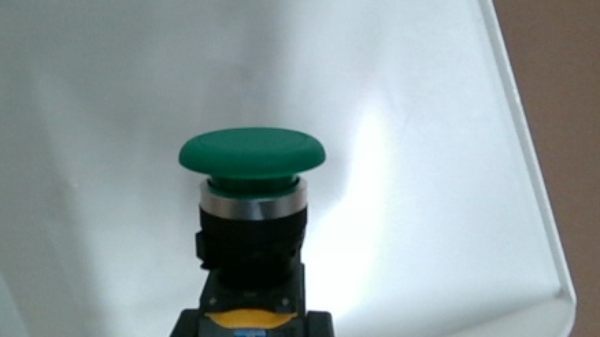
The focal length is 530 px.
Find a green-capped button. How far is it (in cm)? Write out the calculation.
Position in the image: (252, 159)
Opposite edges: (187, 167), (325, 153)
Apparent span = √((325 − 187)² + (167 − 153)²) = 139 px
Physical span ≈ 3.7 cm
Depth = focal length × physical span ÷ apparent span = 530 × 3.7 ÷ 139 = 14.1 cm
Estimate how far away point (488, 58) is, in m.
0.241
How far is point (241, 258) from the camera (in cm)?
13.7
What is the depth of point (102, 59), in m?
0.227
